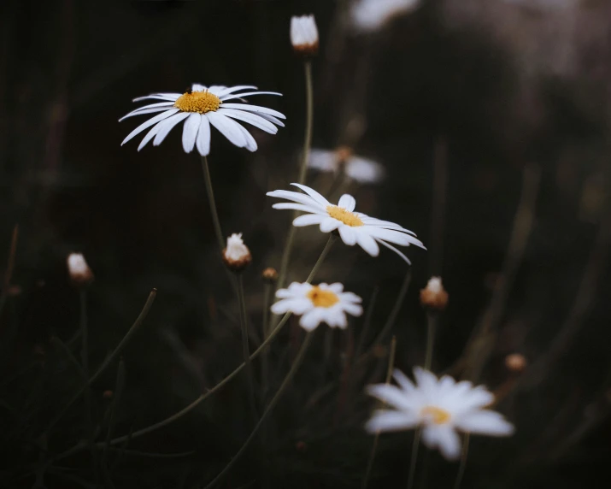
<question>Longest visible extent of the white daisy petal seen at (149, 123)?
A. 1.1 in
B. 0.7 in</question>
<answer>B</answer>
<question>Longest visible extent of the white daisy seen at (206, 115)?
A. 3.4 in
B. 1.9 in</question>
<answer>B</answer>
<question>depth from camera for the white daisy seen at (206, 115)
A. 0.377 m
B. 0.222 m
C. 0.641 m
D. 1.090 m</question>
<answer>B</answer>
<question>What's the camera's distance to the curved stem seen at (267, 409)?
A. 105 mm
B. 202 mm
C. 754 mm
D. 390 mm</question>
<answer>B</answer>
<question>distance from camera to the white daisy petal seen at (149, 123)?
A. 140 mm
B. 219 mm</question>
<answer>B</answer>
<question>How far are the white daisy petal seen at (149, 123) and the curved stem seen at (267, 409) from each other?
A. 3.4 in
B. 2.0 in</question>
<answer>A</answer>
